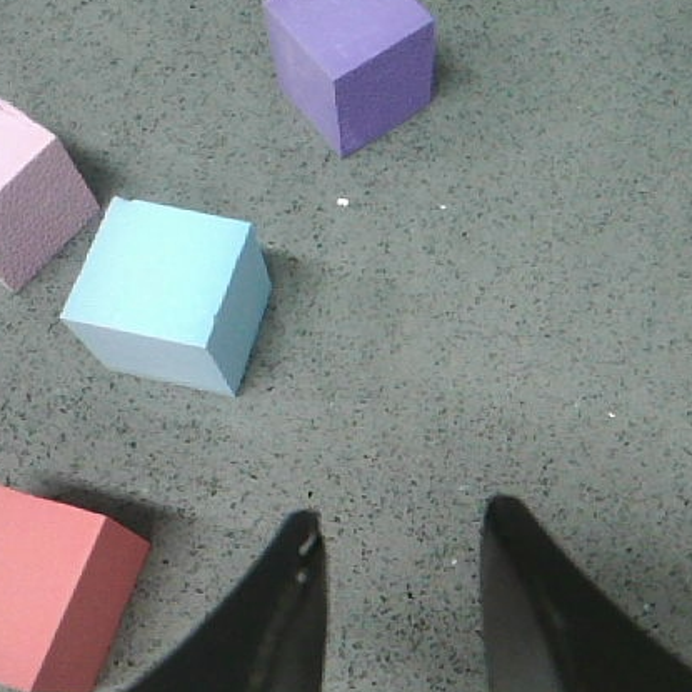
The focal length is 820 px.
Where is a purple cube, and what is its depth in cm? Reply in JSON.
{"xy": [354, 40], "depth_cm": 38.6}
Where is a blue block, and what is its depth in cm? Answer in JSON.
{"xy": [167, 299], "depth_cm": 33.1}
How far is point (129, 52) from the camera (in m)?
0.459
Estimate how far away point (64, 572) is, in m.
0.290
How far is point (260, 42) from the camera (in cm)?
46.3
